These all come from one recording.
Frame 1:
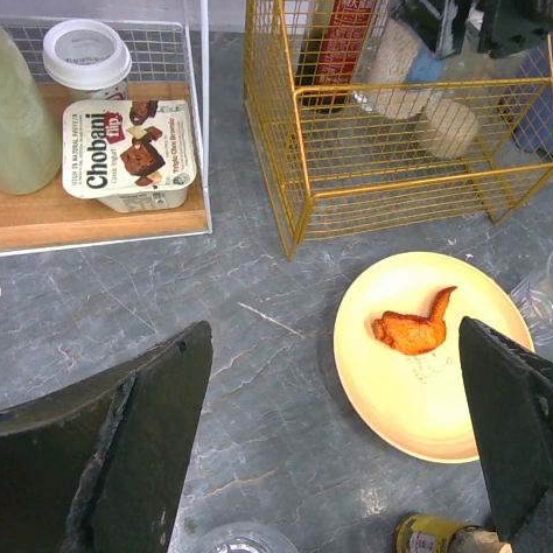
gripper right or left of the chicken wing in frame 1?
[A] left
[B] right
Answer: A
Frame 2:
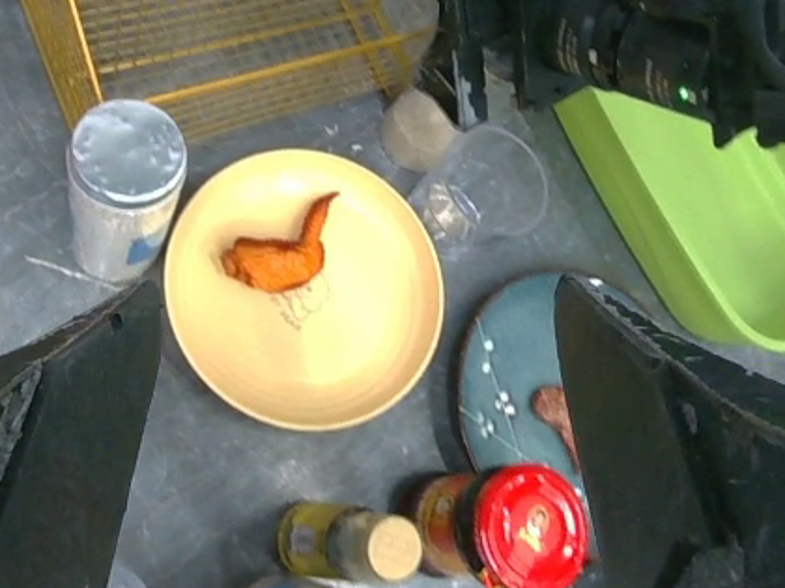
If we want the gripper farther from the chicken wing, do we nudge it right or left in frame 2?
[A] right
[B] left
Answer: A
